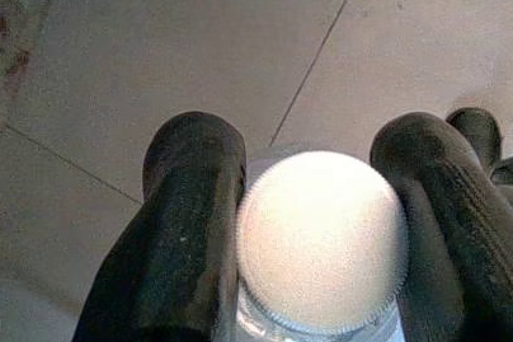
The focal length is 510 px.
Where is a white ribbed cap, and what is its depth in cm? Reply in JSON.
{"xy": [320, 218], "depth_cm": 8.1}
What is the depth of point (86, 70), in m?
0.717
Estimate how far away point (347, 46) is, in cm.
63.4
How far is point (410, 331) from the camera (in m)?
0.083
